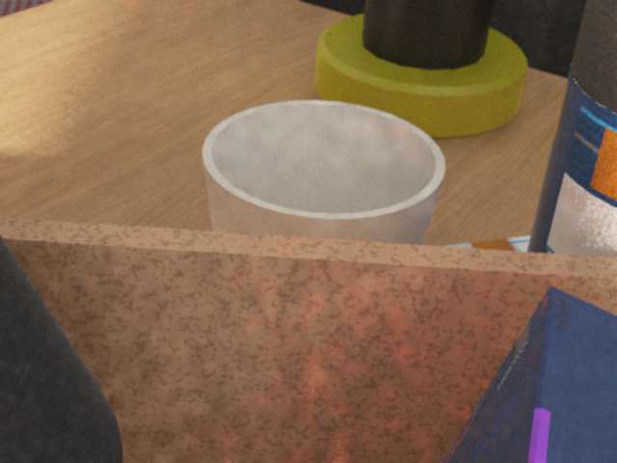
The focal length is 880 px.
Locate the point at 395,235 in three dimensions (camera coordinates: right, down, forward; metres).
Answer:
(0.027, 0.001, 0.272)

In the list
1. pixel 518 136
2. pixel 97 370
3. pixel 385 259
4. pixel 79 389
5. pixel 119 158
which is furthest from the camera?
pixel 518 136

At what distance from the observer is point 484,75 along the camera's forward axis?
53.4 centimetres

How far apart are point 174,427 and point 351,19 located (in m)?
0.409

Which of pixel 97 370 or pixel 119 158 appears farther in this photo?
pixel 119 158

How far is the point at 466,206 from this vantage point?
0.473 metres

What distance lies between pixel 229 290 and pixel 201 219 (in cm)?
22.7

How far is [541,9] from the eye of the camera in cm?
68.0

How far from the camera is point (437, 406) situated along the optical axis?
0.244 meters

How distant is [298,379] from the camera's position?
0.789 ft

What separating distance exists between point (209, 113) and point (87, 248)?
1.114ft

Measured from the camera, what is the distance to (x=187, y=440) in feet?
0.837

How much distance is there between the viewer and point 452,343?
0.760ft

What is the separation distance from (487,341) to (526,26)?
1.693ft

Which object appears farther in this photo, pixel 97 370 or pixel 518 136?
pixel 518 136

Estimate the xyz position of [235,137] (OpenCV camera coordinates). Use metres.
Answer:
(-0.026, -0.033, 0.311)

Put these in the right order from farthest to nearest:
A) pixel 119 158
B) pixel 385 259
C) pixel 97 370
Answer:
pixel 119 158 → pixel 97 370 → pixel 385 259

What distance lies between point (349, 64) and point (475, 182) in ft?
0.363

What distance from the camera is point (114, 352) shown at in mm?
237

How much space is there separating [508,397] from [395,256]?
0.055 metres

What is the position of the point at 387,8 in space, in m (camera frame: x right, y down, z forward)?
(0.047, -0.135, 0.528)

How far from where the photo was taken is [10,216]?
44.0 centimetres
